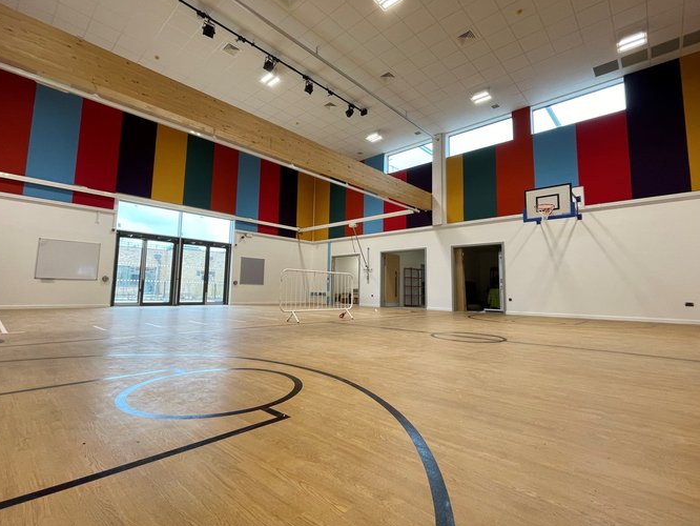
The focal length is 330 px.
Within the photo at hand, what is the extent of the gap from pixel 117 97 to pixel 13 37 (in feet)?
3.21

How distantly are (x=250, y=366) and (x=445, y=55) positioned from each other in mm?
7104

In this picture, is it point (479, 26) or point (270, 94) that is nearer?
point (479, 26)

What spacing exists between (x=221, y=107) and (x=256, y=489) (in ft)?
17.1

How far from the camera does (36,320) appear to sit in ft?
17.6

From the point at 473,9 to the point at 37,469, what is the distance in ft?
24.4

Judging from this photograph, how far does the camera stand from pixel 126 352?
2872 mm

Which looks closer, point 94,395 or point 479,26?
point 94,395

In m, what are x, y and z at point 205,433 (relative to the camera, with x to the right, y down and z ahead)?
(-0.57, 0.67, 1.32)

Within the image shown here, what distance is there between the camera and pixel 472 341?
12.4 feet

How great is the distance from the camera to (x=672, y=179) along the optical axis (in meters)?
6.57

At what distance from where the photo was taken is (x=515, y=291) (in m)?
8.49

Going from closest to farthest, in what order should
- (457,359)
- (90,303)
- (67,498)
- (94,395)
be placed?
(67,498) < (94,395) < (457,359) < (90,303)

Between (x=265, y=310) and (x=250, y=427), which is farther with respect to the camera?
(x=265, y=310)

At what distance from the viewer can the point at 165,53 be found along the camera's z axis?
676 centimetres

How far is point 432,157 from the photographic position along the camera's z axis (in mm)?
10136

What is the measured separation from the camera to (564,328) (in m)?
5.23

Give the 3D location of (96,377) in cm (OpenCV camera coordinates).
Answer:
(-160, 71, 211)

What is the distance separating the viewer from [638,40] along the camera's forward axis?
20.1 ft

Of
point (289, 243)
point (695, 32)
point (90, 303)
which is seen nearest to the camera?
point (695, 32)

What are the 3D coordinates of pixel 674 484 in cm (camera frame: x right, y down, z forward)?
(98, 66, 99)

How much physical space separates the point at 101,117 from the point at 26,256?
12.9 ft

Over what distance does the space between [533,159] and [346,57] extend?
532 centimetres
